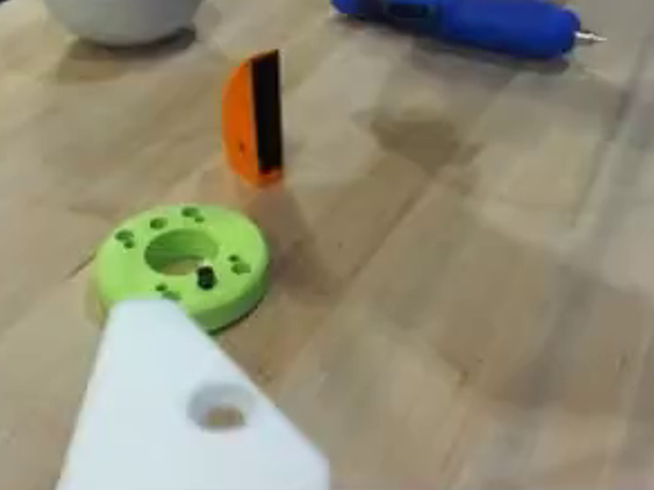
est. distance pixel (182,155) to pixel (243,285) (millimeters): 159
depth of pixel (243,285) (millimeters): 401
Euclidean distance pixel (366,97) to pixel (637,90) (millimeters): 201
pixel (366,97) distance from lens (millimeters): 591
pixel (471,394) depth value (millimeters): 374
